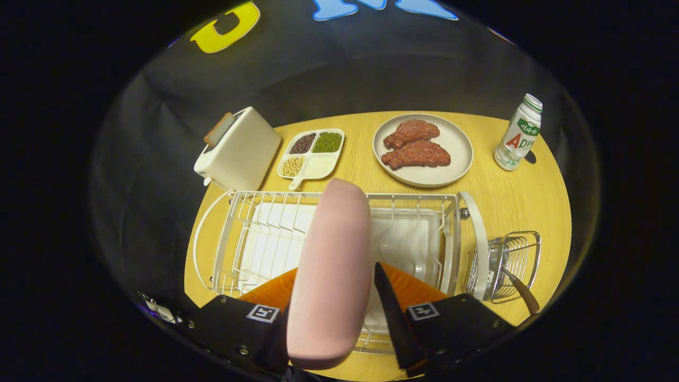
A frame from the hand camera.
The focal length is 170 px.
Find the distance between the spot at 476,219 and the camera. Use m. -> 0.127 meters
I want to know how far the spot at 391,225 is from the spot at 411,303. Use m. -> 0.185 meters
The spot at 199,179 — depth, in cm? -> 70.1 centimeters
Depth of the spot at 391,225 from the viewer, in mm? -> 255 millimeters
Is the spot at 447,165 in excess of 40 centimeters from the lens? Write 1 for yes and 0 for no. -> 0
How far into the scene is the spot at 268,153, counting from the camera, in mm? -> 429 millimeters
